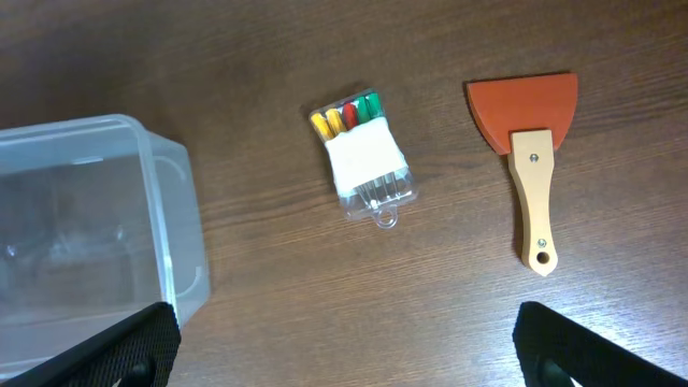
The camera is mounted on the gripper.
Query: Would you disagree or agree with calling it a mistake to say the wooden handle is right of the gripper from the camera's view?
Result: disagree
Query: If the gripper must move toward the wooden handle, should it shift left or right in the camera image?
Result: right
